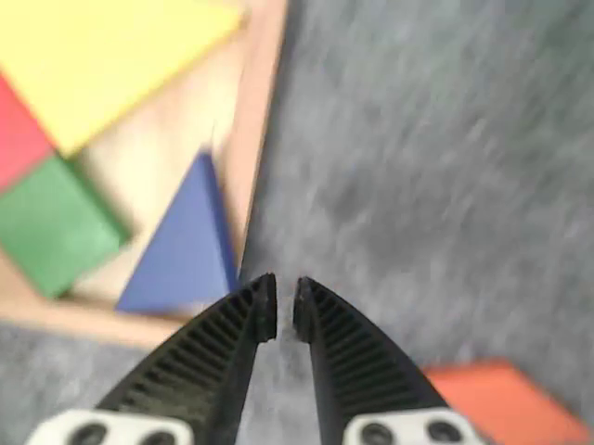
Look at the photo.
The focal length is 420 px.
Question: Which one is less deep in the scene, the spot at 355,368 or the spot at 562,278?
Answer: spot at 355,368

Question: Checking: how far is the spot at 415,232 from the spot at 144,364, in centimeters? Leave out the unit.
Answer: 9.8

Question: What distance separates the spot at 404,179 from the camera, in centimeters? Leave out the unit.
Answer: 14.4

Question: Tell me the distance from the viewpoint to the spot at 144,364. Report lengths in centimeters. Leave out the unit.
Answer: 8.9

Question: Can you tell how far the spot at 415,232 is from the camera, in centimeters? Leave out the unit.
Answer: 14.9

